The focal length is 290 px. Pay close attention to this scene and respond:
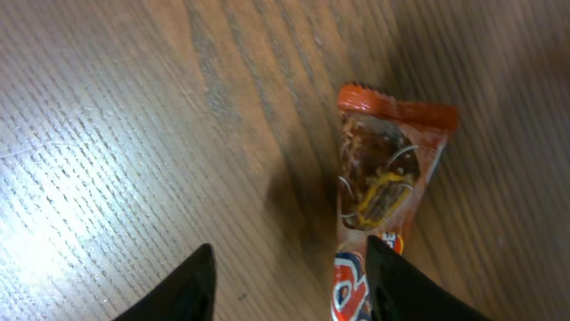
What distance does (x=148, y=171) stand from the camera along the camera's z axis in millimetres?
131

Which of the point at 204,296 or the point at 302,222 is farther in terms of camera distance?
the point at 302,222

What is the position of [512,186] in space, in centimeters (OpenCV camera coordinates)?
(13.3, 1.6, 16.5)

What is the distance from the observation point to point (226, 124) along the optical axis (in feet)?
0.442

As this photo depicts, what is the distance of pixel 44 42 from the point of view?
118 mm

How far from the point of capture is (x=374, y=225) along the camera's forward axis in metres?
0.134

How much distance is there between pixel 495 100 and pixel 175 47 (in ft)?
0.550

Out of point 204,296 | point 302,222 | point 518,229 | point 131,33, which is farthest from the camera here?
point 518,229

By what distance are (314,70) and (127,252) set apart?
0.123m

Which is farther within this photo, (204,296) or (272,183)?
(272,183)

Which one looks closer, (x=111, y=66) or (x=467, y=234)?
(x=111, y=66)

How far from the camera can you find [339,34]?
13.8 cm

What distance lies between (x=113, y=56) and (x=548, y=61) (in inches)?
8.78

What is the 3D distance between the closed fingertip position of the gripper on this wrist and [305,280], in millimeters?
65

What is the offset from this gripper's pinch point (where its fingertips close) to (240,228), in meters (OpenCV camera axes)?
(-0.021, -0.001, 0.047)

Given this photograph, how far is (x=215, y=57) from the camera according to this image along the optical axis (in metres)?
0.130

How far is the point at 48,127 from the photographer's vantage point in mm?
122

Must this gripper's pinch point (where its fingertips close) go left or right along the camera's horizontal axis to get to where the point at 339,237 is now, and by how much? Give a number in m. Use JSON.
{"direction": "right", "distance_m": 0.027}

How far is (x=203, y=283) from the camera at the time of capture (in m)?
0.077

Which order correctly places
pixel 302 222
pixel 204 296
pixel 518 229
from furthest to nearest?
pixel 518 229
pixel 302 222
pixel 204 296

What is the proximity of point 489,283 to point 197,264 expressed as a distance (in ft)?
0.596

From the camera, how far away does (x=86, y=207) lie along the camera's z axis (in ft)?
0.423

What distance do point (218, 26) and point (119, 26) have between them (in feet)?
0.136

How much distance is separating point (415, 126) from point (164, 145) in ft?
0.391

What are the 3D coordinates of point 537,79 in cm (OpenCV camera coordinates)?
(14.2, -4.4, 15.9)

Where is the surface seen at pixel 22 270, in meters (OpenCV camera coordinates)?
(-0.116, 0.050, 0.128)

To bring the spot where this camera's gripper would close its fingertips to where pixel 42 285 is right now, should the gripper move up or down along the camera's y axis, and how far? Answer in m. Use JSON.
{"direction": "down", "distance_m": 0.023}
